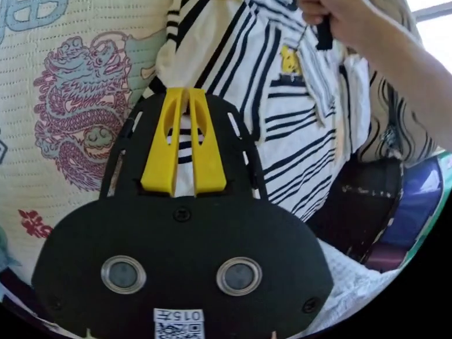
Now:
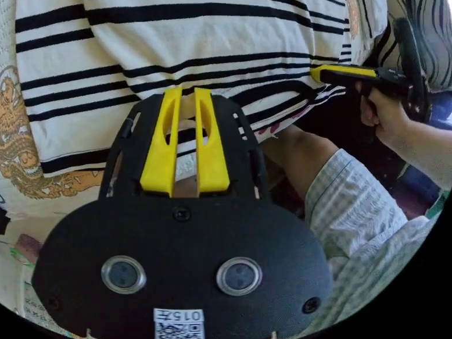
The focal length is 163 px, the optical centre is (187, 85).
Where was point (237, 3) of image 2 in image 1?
hidden
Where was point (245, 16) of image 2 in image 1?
hidden
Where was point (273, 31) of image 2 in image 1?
hidden
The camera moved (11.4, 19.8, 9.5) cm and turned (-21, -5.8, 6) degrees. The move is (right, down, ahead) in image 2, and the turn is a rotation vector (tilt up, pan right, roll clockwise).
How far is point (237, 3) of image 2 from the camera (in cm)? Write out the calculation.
Same point in image 1: hidden, so can't triangulate
Estimated depth ≈ 14.7 cm
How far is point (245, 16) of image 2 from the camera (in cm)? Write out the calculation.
Same point in image 1: hidden, so can't triangulate
Estimated depth ≈ 15.4 cm
